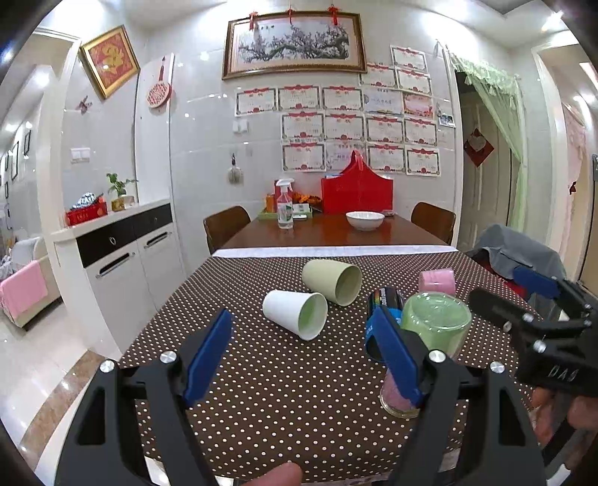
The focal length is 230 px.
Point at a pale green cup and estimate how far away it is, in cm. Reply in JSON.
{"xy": [335, 279], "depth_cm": 39.1}
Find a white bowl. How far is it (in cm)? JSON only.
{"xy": [362, 220], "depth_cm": 90.0}
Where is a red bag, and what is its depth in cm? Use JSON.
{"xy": [358, 189], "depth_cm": 124.1}
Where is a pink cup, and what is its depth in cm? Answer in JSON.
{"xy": [432, 280], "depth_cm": 38.8}
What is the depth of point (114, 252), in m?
0.911
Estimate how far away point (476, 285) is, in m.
0.434
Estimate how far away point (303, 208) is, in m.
1.333
